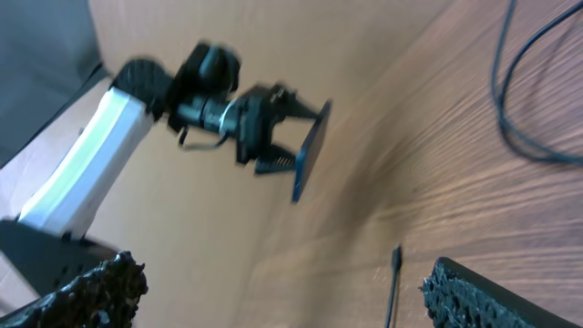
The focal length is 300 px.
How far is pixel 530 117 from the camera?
26.5cm

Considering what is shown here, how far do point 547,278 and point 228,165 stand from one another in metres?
1.03

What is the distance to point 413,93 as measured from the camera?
489 mm

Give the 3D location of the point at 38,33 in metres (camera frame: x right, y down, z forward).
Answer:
(-2.047, -1.059, 2.399)

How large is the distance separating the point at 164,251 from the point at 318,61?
2.423ft

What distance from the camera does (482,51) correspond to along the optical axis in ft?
1.21

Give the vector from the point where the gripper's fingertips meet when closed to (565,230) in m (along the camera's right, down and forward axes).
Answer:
(0.190, 0.011, 0.107)

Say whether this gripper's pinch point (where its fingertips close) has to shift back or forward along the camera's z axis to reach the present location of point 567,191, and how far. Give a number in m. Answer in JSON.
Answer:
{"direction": "forward", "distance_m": 0.115}

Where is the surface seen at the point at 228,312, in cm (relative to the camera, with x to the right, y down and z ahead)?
(-19.6, 48.1, 94.7)

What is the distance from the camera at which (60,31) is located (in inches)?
95.87

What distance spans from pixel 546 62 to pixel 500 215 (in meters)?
0.15

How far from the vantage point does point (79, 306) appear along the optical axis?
67mm

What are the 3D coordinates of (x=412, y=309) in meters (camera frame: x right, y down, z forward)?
(0.123, 0.147, 0.294)

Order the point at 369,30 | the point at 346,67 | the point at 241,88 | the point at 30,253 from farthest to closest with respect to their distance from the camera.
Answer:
the point at 241,88 → the point at 346,67 → the point at 369,30 → the point at 30,253

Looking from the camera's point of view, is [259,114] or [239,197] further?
[239,197]

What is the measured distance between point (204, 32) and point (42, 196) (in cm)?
57.9

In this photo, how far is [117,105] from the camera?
36.6 cm

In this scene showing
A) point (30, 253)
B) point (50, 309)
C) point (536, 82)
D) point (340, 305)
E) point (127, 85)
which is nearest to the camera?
point (50, 309)

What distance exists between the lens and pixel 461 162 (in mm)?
320

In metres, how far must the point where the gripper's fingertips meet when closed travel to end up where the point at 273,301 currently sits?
0.64

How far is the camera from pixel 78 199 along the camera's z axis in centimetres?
33.9

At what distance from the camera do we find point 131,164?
3.297 feet

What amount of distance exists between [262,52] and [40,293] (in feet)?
2.09

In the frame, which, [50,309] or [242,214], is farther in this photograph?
[242,214]

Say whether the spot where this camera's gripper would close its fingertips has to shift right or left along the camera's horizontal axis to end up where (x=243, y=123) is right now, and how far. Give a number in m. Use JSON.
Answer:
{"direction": "left", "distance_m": 0.055}

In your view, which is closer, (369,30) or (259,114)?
(259,114)

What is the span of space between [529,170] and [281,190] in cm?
90.4
